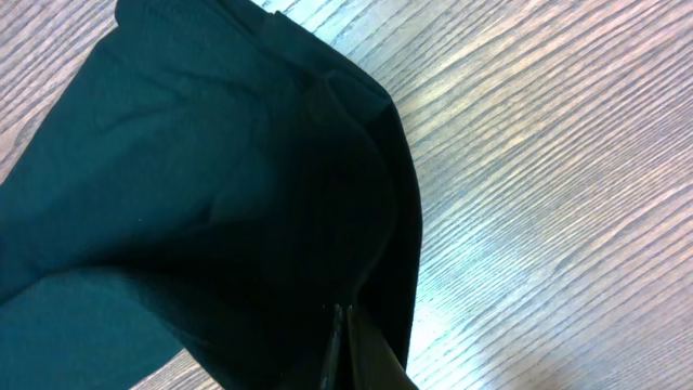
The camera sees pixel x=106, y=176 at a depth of 21.5 cm.
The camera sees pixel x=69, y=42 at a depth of 19.6 cm.
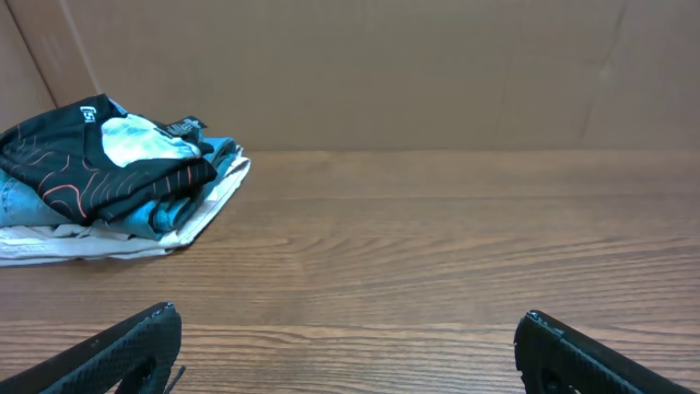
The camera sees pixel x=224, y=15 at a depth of 51.7 cm.
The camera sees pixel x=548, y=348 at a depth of 8.1 cm.
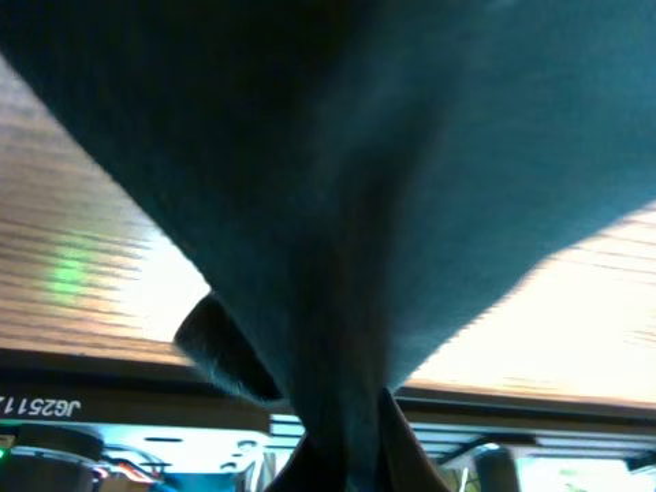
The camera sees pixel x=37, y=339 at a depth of 18.1 cm.
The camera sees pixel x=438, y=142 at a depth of 11.2 cm.
